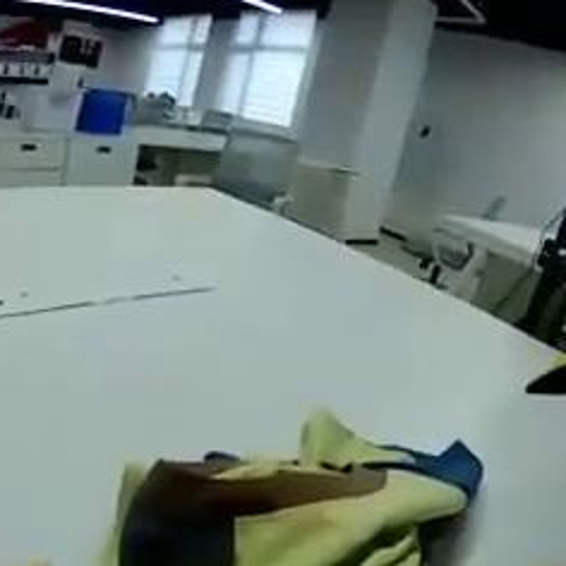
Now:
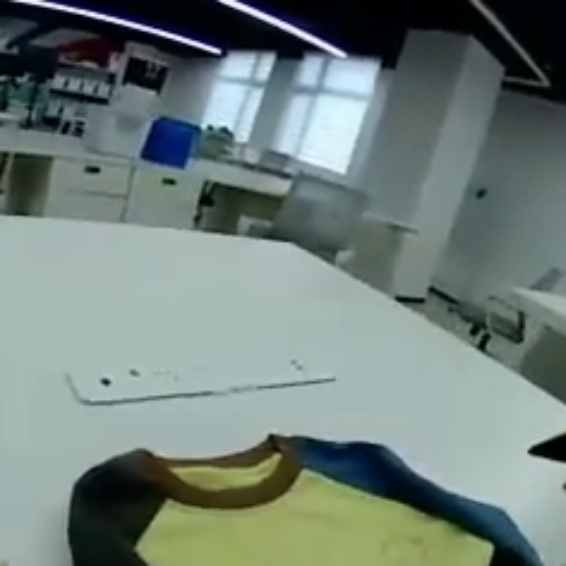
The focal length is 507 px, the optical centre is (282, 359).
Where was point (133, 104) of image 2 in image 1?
[64, 80]
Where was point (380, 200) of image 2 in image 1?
[317, 146]
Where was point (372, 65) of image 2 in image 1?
[309, 18]
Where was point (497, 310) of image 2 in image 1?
[443, 242]
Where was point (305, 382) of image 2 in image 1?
[186, 291]
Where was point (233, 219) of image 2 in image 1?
[172, 178]
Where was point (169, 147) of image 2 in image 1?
[102, 117]
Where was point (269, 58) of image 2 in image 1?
[206, 21]
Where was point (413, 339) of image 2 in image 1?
[314, 256]
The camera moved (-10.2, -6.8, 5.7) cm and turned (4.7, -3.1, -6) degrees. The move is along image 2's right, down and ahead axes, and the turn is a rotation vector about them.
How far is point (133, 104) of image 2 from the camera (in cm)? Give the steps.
In image 1: (64, 80)
Lens distortion: too large to triangulate
Depth by eye ≈ 218.7 cm
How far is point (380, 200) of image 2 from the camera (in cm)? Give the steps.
In image 1: (317, 146)
Lens distortion: too large to triangulate
Depth by eye ≈ 451.2 cm
